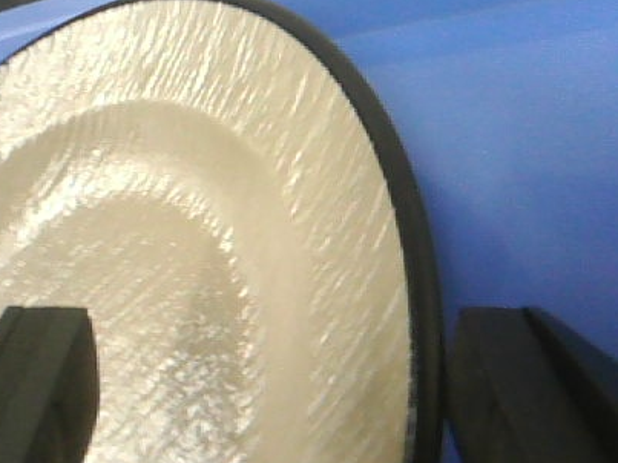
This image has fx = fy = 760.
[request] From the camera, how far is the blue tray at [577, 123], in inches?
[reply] Roughly 6.8 in from the viewpoint.
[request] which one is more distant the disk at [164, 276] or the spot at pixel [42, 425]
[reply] The disk at [164, 276] is farther.
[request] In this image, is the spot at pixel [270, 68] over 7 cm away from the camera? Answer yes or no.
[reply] yes
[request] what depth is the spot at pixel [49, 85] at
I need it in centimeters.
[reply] Depth: 22.1 cm.
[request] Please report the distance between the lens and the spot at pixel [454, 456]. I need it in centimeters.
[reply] 16.3 cm or so.
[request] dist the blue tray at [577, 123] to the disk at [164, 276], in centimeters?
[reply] Approximately 10.9 cm.
